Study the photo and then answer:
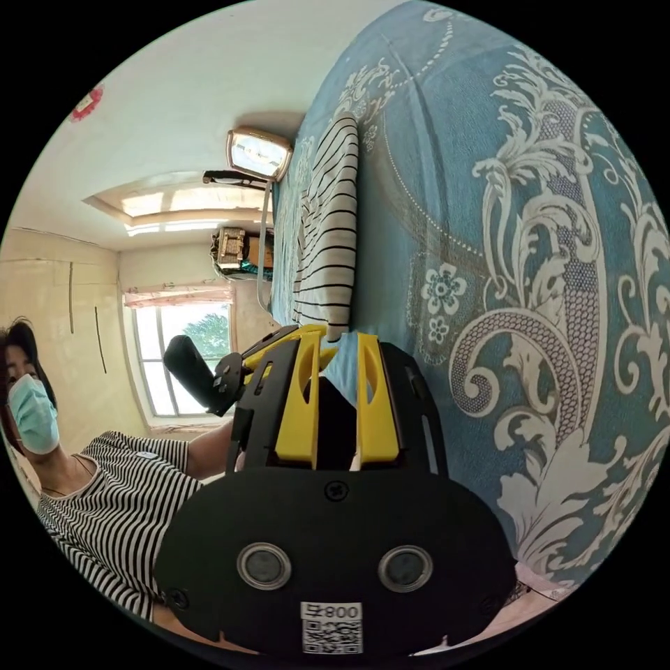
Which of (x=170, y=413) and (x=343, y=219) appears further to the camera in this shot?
(x=170, y=413)

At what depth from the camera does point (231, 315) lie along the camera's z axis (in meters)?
3.37

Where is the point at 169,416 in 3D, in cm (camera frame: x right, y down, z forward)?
(-406.5, 185.8, 346.9)

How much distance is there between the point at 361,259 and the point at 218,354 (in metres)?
4.19

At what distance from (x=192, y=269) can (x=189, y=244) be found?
0.47 m

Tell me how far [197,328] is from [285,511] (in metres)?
4.30

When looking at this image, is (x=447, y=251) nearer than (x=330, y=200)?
Yes

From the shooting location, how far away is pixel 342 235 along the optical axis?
0.814 feet

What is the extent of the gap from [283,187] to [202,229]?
227.1 cm

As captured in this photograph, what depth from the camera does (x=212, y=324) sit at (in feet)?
11.20

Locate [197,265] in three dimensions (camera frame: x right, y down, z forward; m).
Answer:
(-2.531, -1.336, 2.860)

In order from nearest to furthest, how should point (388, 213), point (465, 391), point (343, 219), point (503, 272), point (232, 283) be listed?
point (503, 272)
point (465, 391)
point (388, 213)
point (343, 219)
point (232, 283)

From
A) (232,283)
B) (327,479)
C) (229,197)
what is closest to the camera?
(327,479)

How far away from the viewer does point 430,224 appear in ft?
0.47

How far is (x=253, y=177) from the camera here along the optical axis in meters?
1.13

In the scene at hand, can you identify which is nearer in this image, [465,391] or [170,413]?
[465,391]

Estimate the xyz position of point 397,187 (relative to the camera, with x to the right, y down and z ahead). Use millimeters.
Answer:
(67, -168, 171)

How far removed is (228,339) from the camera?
11.829 ft

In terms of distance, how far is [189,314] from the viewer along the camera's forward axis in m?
3.19

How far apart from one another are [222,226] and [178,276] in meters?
1.45

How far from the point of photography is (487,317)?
4.27 inches

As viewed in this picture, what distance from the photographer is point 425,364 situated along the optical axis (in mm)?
159

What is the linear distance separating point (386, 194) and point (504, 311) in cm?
18.4
